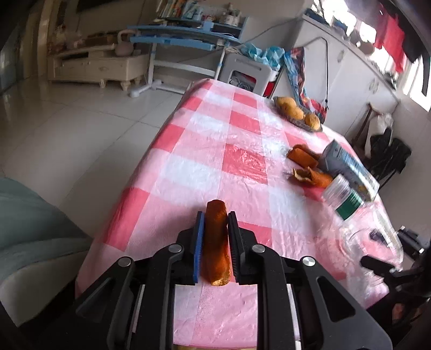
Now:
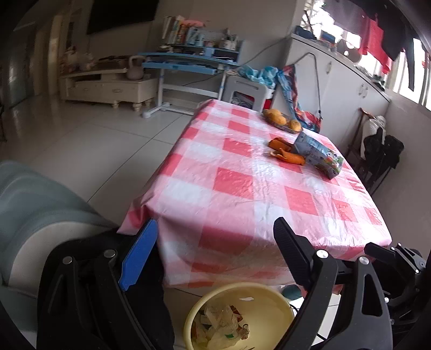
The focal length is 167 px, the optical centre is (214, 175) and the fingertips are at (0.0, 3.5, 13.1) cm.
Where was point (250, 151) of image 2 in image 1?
[264, 168]
